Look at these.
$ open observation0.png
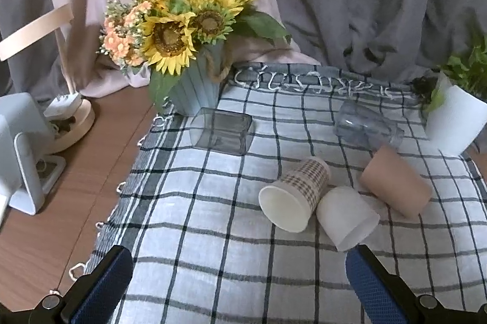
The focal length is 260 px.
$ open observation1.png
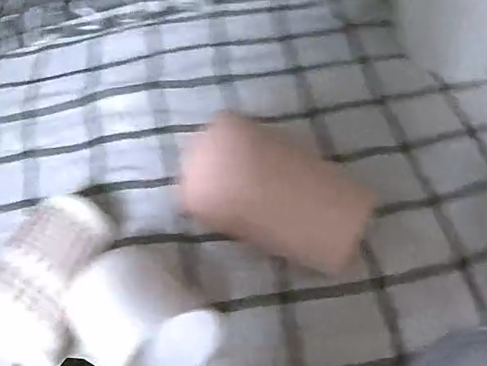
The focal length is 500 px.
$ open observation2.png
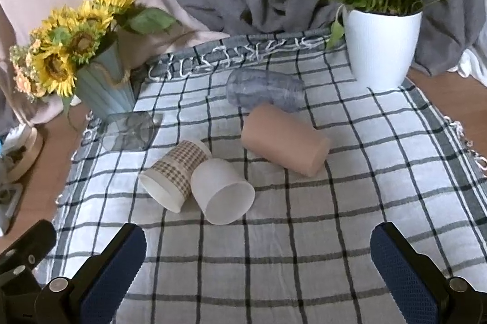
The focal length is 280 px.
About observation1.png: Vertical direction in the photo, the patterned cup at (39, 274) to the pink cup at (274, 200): up.
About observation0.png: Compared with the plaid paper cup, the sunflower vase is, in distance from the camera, farther.
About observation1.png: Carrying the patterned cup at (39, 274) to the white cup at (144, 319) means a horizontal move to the right in the frame.
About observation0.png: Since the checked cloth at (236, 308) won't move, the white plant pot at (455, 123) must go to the left in the image to meet it.
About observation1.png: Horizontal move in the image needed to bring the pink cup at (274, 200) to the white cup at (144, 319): left.
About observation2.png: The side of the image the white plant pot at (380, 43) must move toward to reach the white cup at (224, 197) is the left.
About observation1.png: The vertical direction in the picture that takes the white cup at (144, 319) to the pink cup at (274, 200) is up.
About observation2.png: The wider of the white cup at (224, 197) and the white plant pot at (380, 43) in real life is the white plant pot.
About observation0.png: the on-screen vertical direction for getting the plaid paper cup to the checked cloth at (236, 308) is down
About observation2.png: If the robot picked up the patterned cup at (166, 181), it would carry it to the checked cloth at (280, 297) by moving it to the right in the frame.
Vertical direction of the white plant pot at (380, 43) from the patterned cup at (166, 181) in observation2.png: up
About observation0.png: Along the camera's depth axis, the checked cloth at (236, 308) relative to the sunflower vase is closer.
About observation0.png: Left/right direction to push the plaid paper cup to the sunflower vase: left.
